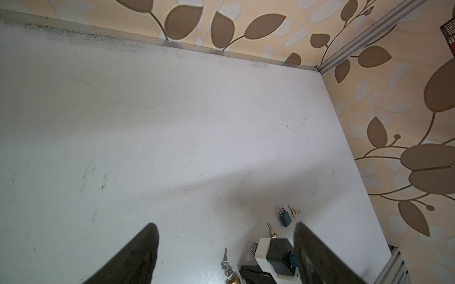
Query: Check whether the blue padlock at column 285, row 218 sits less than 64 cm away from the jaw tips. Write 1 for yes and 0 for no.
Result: 1
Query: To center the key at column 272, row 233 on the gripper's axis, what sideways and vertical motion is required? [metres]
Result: Right 0.106 m, down 0.249 m
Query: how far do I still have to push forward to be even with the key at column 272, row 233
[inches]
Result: 6.9 in
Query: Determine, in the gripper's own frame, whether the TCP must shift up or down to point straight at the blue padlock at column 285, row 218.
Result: Down
